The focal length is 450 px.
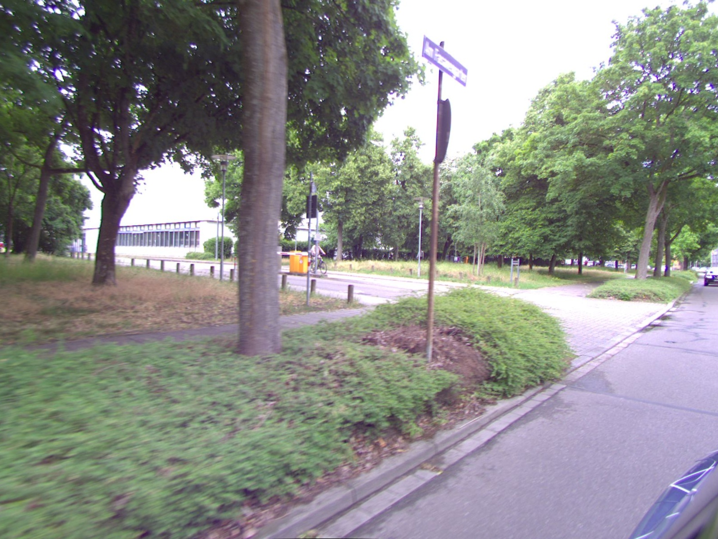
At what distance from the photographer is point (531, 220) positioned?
32047mm

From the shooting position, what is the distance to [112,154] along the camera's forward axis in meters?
10.9

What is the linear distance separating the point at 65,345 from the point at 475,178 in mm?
23179

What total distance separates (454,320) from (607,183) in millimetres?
25603

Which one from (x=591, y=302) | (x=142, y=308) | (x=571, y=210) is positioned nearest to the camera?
(x=142, y=308)

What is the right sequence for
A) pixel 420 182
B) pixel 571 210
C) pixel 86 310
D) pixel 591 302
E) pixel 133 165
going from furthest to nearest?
pixel 420 182, pixel 571 210, pixel 591 302, pixel 133 165, pixel 86 310

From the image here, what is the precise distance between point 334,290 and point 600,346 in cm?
848

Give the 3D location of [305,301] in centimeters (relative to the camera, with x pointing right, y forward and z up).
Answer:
(-135, 1113, -77)

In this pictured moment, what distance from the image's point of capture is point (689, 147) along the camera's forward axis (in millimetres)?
21435

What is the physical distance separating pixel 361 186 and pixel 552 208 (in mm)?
12957

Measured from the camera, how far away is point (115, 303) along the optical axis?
8.40 m

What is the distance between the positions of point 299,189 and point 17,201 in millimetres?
17214

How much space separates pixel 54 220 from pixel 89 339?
28602 millimetres

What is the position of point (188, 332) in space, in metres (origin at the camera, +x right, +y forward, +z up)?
(-2.76, 7.03, -0.97)

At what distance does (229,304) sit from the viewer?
981 cm

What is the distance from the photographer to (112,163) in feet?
35.9

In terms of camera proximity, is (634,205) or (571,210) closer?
(571,210)

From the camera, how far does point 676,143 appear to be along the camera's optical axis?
2158 centimetres

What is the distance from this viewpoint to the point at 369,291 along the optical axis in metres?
15.6

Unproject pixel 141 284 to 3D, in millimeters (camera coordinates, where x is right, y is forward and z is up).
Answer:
(-5552, 10999, -379)

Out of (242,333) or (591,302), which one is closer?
(242,333)

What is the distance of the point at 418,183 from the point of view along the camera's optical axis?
37232 millimetres

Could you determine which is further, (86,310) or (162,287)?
(162,287)
